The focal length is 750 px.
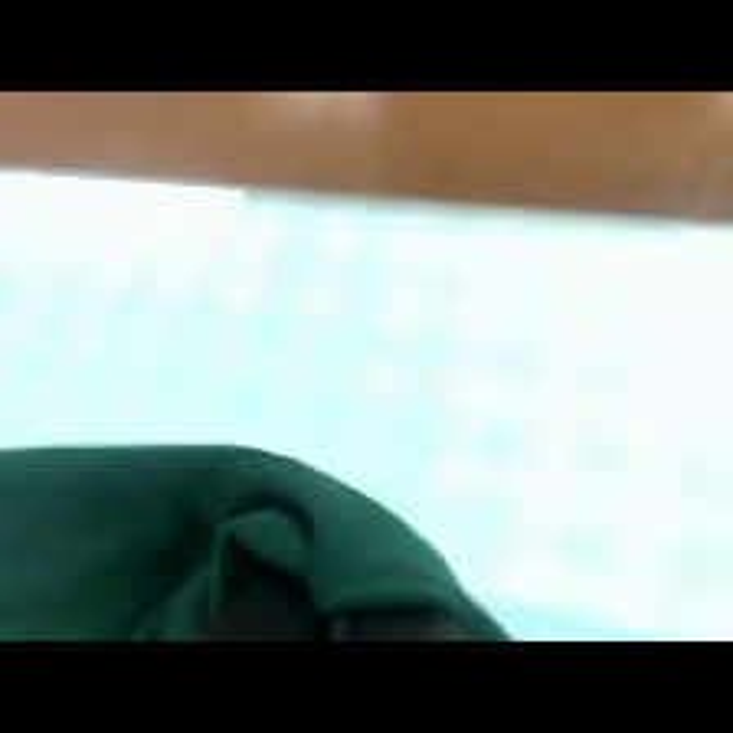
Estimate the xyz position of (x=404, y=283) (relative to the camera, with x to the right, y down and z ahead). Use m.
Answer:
(0.080, -0.117, 0.698)

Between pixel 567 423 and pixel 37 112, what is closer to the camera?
pixel 567 423

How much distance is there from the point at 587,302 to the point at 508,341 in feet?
0.250

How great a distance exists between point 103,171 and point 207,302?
8.70 inches

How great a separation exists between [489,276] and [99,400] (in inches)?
15.09

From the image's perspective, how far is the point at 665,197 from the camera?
0.688m

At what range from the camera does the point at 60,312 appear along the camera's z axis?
2.508 feet

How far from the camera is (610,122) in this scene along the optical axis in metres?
0.685

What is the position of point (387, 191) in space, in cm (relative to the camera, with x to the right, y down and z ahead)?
(6.8, -21.5, 74.3)

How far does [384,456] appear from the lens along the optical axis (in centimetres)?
63.9

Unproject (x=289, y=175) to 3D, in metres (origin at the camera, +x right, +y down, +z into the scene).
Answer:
(-0.030, -0.239, 0.768)

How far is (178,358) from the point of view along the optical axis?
0.716 metres

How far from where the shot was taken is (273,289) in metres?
0.723

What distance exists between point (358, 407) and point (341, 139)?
10.90 inches

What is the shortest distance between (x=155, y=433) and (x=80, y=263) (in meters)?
0.219

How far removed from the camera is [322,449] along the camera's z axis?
2.140 ft

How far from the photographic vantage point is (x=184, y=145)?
0.783m

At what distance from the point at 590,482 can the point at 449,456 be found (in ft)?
0.367

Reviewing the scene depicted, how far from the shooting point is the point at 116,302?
754mm
